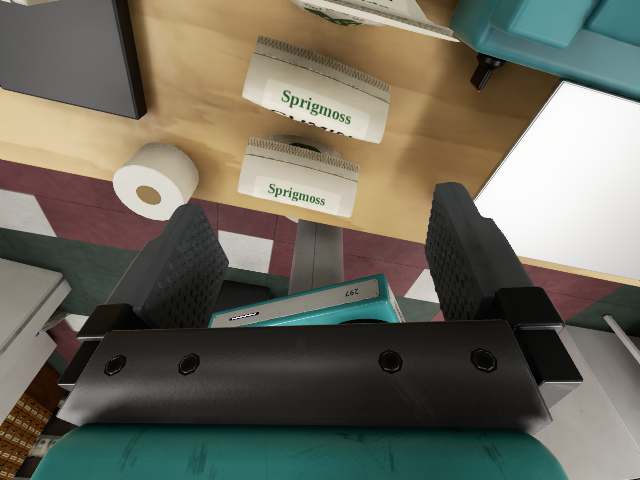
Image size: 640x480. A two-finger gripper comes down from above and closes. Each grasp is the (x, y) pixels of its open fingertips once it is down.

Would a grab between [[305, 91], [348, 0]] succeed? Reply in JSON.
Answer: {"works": false, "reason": "finger_hits_object"}

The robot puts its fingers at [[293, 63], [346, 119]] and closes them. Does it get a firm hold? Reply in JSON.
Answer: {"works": false, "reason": "too_narrow"}

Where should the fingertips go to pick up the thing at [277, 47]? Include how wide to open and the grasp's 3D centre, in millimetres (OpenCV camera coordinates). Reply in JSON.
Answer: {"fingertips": [[301, 133], [338, 41]], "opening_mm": 69, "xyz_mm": [-1, -109, 219]}

